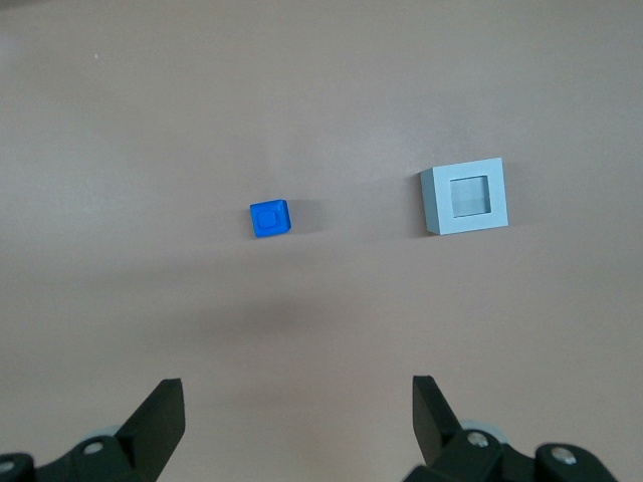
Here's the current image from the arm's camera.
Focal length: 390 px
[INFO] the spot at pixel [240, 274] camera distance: 0.609 m
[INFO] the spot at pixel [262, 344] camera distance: 0.618 m
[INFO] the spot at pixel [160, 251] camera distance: 0.609 m
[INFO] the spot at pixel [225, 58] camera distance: 0.579 m
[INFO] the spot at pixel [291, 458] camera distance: 0.634 m
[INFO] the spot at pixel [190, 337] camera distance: 0.620 m
